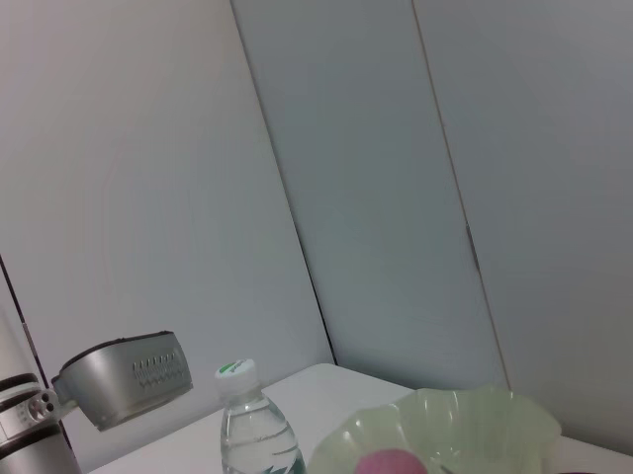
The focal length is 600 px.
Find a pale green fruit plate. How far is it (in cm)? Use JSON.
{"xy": [487, 430], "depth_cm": 56.5}
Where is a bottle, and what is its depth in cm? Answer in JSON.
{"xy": [258, 441], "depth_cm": 44.7}
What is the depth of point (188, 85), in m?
0.872
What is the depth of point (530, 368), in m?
0.600
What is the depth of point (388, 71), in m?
0.646
